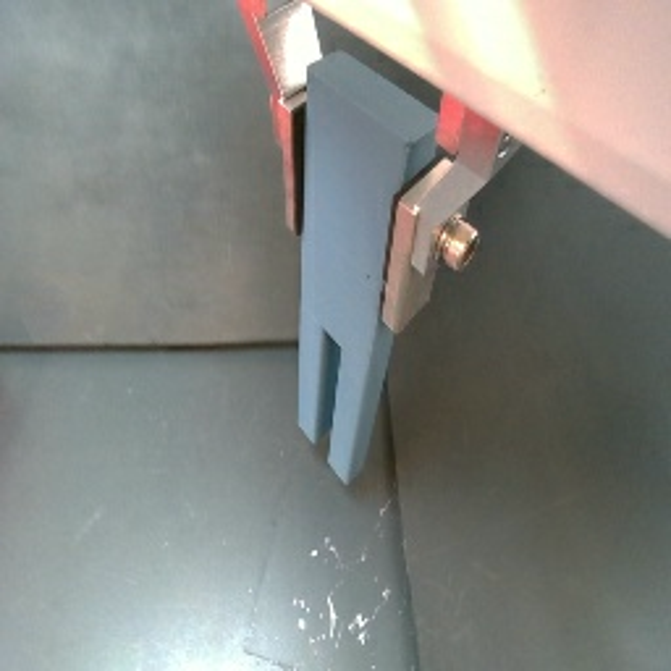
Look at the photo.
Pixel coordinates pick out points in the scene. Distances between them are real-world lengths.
> Can you measure the point at (48, 106) to the point at (391, 114)?
257 mm.
> Next: depth of the point at (279, 436) minus depth of the point at (601, 271).
68 mm.
> Give me the depth of the point at (357, 433).
195 mm.
> From the point at (601, 271), how far is the point at (182, 501)?
237 mm.
> What is the direct line distance between the point at (279, 436) and the point at (66, 247)?
172 mm.
> Of the point at (182, 501) and the point at (391, 114), which lies nearer to the camera?
The point at (391, 114).
